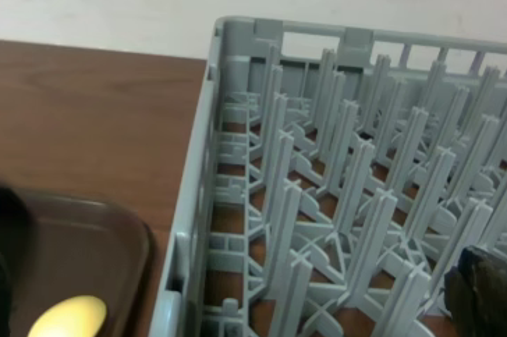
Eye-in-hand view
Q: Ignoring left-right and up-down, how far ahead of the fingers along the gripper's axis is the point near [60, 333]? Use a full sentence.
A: Along the tool axis, the point near [60, 333] sits beyond the tool tip by 108 mm.
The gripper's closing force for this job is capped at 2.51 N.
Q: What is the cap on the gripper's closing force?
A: 2.51 N
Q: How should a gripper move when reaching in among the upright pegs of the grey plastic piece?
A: Lower it straight down between the pegs and move slowly so it doesn't catch or bend them.
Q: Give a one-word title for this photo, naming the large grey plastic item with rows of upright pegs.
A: Rack
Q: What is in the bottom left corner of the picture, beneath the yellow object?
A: It is a dark brown tray with rounded corners.
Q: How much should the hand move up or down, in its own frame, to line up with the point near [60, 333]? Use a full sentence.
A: To bring the jaws onto the point near [60, 333] vertically in the wrist view, the gripper should travel 139 mm down.
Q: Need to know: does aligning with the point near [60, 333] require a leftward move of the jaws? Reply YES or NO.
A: YES
